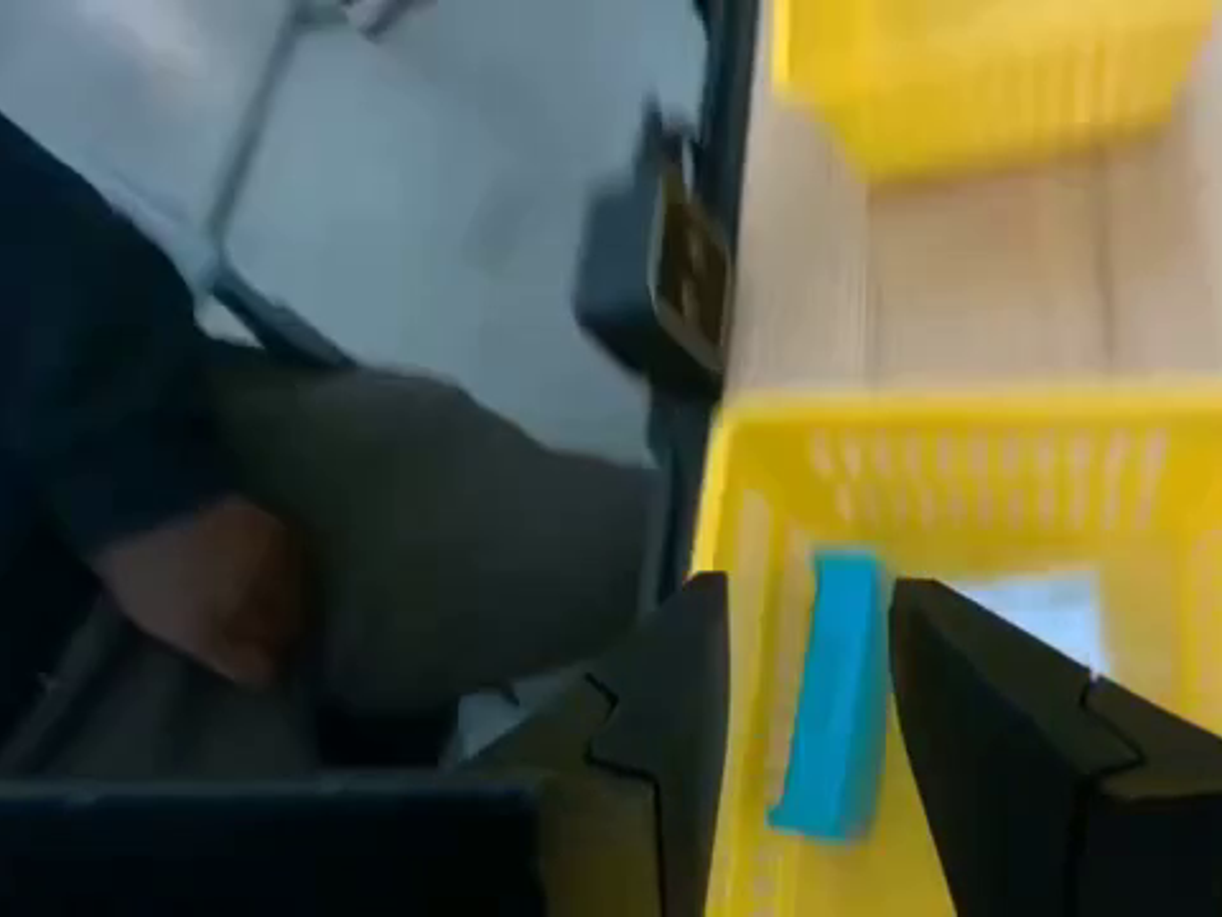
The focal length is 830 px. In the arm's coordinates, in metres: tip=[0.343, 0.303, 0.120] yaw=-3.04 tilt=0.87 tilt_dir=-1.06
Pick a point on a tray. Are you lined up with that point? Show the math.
Tray: at (1004, 421)
Spot straight below the gripper: (963, 712)
Offset right in the image: about 0.023 m
Offset up in the image: about 0.049 m
Image right, in the arm's axes = (cos(yaw), sin(yaw)) = (cos(-3.04), sin(-3.04)) = (-0.995, -0.101)
Image up, in the arm's axes = (-sin(yaw), cos(yaw)) = (0.101, -0.995)
Move = offset right * image right + offset up * image up = 0.023 * (-0.995, -0.101) + 0.049 * (0.101, -0.995) = (-0.018, -0.051) m
Target = tip + move = (0.343, 0.303) + (-0.018, -0.051) = (0.325, 0.252) m
Length of the move = sqrt((-0.018)^2 + (-0.051)^2) = 0.054 m
Lined up (within 0.02 m)? 0.054 >= 0.02, so no
